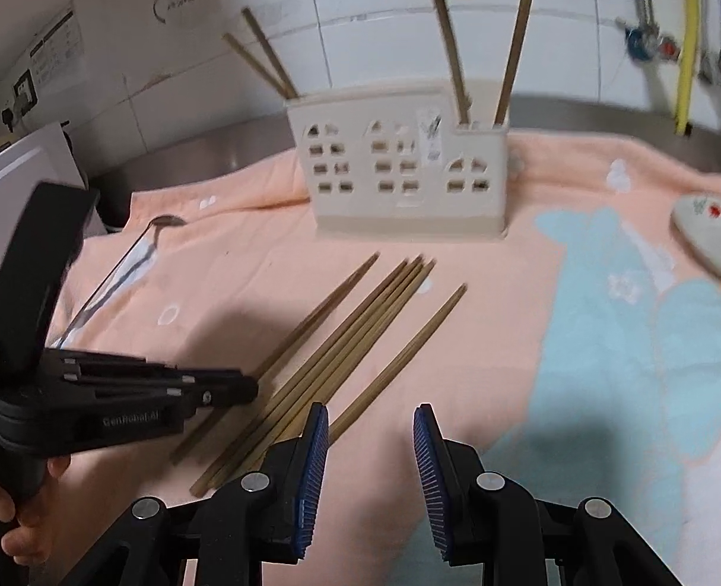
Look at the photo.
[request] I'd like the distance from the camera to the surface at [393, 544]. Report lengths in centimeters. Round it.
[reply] 14
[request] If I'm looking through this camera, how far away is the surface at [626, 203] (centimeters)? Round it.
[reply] 34
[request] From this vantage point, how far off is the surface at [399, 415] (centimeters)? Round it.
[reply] 20
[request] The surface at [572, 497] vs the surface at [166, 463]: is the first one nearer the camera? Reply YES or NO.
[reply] YES
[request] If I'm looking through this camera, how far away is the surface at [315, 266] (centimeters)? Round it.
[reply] 33
